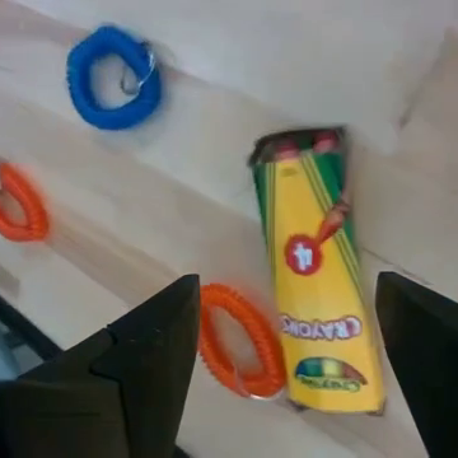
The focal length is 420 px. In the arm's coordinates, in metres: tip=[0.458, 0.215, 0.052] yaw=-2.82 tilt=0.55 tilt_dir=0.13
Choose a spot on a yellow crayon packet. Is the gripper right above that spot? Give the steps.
Yellow crayon packet: at (314, 317)
Spot straight below the gripper: (348, 255)
Gap right in the image ≈ -0.009 m
Gap up in the image ≈ -0.024 m
Image right, in the arm's axes = (cos(yaw), sin(yaw)) = (cos(-2.82), sin(-2.82)) = (-0.949, -0.316)
Image up, in the arm's axes = (-sin(yaw), cos(yaw)) = (0.316, -0.949)
Move = gap right · image right + gap up · image up = -0.009 · (-0.949, -0.316) + (-0.024) · (0.316, -0.949) = (0.001, 0.026) m
Target = tip + move = (0.458, 0.215) + (0.001, 0.026) = (0.459, 0.241) m
Length of the move = √(0.001² + 0.026²) = 0.026 m
Lined up (within 0.02 m)? 0.026 ≥ 0.02, so no
